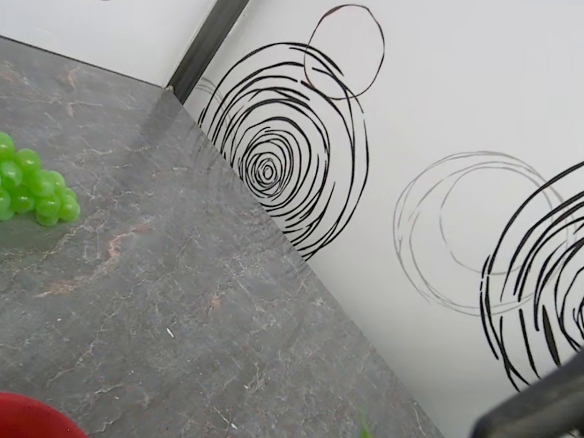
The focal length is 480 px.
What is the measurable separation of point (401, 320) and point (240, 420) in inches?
15.21

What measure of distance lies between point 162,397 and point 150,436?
0.03 metres

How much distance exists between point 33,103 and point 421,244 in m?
0.51

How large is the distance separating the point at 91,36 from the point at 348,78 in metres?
0.36

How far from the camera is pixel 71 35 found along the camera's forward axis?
25.39 inches

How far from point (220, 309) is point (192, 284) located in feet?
0.12

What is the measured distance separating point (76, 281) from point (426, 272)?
488 millimetres

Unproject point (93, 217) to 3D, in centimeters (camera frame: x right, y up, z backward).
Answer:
(-18.3, 0.1, -42.1)

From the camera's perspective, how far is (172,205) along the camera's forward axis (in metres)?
0.54

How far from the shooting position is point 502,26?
663mm

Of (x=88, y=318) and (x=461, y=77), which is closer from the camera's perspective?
(x=88, y=318)

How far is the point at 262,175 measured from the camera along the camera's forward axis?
80.1 cm

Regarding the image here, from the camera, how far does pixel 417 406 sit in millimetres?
630

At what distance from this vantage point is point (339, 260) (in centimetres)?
74.5

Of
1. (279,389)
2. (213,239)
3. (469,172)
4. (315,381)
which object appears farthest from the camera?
(469,172)

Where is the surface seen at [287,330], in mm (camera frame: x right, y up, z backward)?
(-8, -118, -525)

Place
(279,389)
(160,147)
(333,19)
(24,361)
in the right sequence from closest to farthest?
(24,361) < (279,389) < (160,147) < (333,19)

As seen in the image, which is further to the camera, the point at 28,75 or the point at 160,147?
the point at 160,147

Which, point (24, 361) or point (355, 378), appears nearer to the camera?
point (24, 361)

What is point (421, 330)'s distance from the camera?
0.69 metres

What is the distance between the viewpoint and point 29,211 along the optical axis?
0.37 m

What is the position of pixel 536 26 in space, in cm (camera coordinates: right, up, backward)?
(27.5, 19.9, -64.9)

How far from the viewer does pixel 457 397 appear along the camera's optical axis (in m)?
0.67
